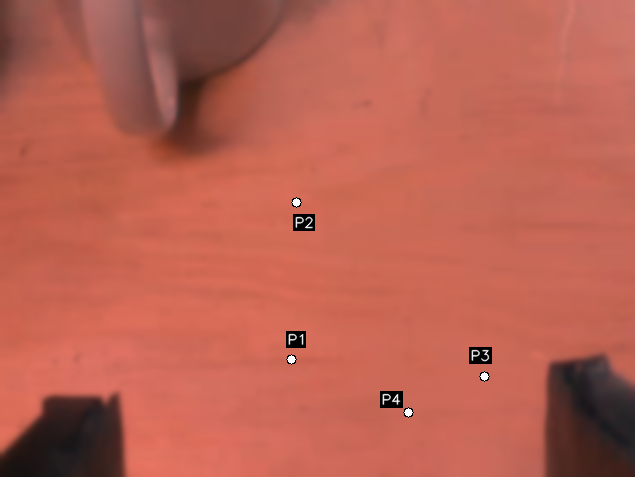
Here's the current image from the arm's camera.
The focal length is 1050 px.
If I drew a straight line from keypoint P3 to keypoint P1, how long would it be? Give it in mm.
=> 56
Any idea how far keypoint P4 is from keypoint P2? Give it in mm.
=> 79
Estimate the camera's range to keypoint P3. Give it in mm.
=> 301
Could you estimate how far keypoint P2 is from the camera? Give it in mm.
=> 337
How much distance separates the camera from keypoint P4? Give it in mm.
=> 296
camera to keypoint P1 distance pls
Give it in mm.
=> 307
